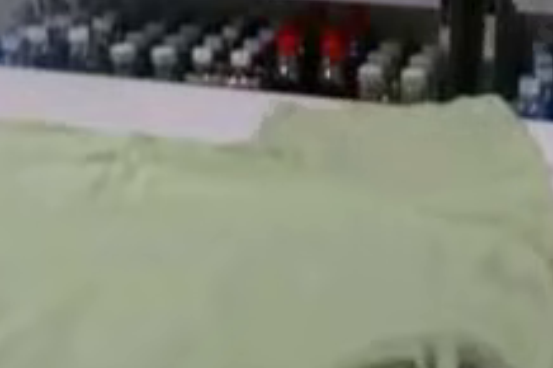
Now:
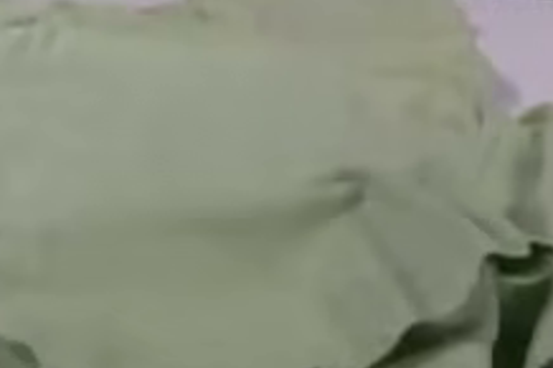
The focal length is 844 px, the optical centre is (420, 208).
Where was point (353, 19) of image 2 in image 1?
[427, 157]
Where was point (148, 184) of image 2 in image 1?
[214, 352]
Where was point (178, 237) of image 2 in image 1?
out of view
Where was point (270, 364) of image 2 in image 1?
out of view
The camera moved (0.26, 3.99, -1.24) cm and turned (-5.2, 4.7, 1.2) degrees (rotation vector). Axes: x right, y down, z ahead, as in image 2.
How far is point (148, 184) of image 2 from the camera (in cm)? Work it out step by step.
In image 1: (214, 352)
Lens distortion: small
Corrected for the turn = (214, 352) rotated by (5.2, -4.7, -1.2) degrees = (144, 282)
Shift in y = 282 - 184 = 98 px
Pixels from centre = 282 - 208 = 74 px
Depth = (focal length * move down - pixels from centre * move ahead) / shift = (844 * 3.99 - 74 * (-1.24)) / 98 = (3367.56 - (-91.76)) / 98 = 3459.32 / 98 = 35.3 cm
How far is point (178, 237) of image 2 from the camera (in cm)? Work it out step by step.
In image 1: out of view, so can't triangulate
Estimated depth: about 31.8 cm
